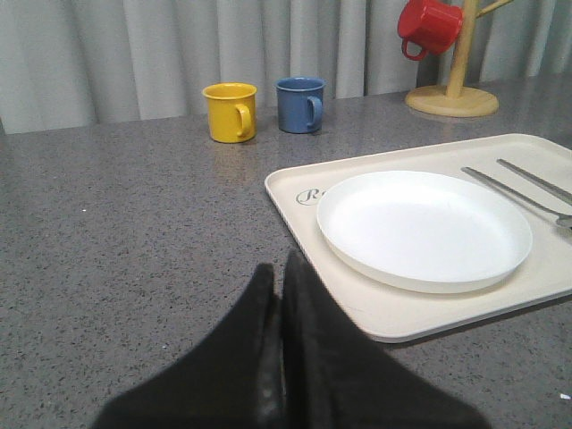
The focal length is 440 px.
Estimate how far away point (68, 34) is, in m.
0.639
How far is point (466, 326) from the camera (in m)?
0.307
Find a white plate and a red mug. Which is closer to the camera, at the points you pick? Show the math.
White plate: at (432, 232), depth ~ 40.5 cm
Red mug: at (430, 22), depth ~ 64.9 cm
Compare the depths: 40.5 < 64.9
Answer: white plate
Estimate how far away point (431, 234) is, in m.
0.402
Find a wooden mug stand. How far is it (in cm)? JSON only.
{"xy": [458, 100], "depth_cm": 74.2}
